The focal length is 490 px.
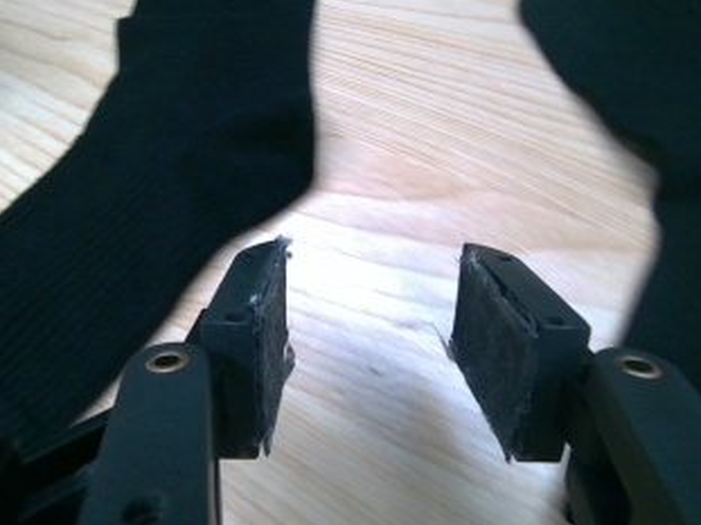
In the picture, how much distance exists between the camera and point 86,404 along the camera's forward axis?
12.5cm

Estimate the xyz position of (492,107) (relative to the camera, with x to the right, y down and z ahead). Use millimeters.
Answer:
(51, -56, 179)

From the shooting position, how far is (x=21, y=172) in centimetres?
17.0

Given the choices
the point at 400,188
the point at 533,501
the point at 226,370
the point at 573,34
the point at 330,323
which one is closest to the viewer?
the point at 226,370

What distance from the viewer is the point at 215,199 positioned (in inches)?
6.20

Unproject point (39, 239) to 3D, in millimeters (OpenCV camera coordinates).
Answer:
(-100, -7, 153)

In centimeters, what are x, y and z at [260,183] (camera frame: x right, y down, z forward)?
(-3.0, -2.6, 16.1)

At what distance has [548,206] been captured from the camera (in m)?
0.155

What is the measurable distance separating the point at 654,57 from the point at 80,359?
8.59 inches

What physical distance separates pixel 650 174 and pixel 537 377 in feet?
0.389

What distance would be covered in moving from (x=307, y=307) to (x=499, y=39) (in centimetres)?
13.9

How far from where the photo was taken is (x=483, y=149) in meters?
0.168

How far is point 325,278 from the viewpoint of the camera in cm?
14.4

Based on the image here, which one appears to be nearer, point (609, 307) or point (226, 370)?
point (226, 370)

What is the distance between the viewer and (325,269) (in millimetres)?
145

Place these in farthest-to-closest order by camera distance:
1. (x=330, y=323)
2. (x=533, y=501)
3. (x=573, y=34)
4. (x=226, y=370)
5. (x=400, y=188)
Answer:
(x=573, y=34)
(x=400, y=188)
(x=330, y=323)
(x=533, y=501)
(x=226, y=370)

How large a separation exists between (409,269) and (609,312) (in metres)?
0.056

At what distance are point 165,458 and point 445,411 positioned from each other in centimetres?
8.5

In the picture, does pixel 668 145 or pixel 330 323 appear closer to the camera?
pixel 330 323

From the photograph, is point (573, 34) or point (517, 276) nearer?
point (517, 276)

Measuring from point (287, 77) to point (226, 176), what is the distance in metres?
0.054

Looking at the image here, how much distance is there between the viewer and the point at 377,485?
0.114 metres

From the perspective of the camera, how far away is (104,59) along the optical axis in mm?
201
